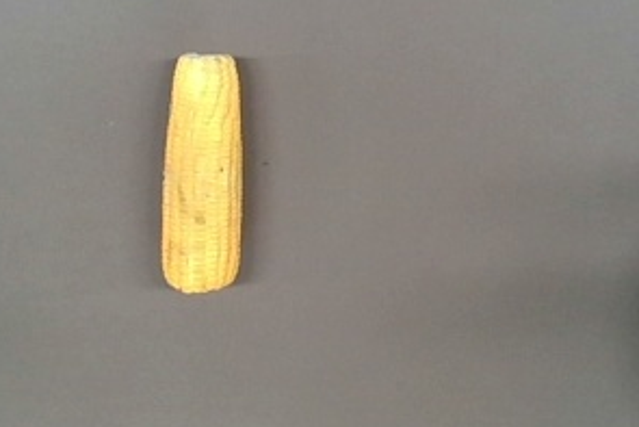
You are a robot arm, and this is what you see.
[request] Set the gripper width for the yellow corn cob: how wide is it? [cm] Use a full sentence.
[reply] The width of the yellow corn cob is 4.7 cm.
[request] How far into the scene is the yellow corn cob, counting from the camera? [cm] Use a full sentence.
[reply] From the viewpoint of this photo, the yellow corn cob is 52.0 cm away.
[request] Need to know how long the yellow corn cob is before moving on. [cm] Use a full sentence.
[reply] Measured end to end, the yellow corn cob is approximately 15.0 cm.
